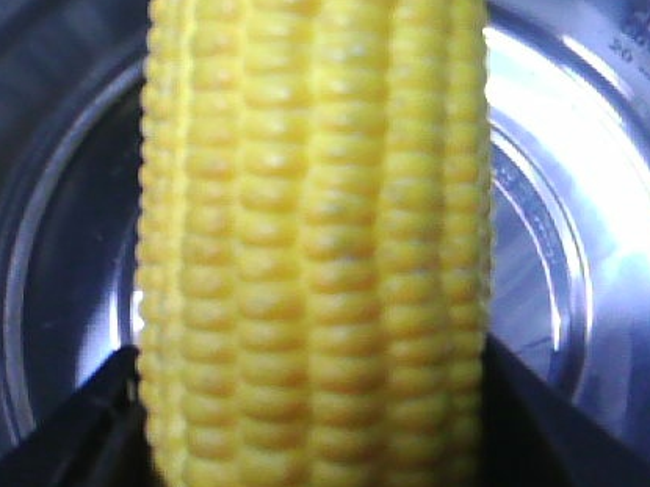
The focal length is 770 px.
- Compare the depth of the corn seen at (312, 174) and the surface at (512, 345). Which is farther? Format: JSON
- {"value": "surface at (512, 345)"}
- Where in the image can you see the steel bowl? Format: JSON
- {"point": [641, 238]}
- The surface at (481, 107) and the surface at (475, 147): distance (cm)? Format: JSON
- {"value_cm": 0.6}
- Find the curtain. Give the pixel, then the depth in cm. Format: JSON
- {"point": null, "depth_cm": null}
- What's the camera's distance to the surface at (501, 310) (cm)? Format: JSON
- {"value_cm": 21.1}
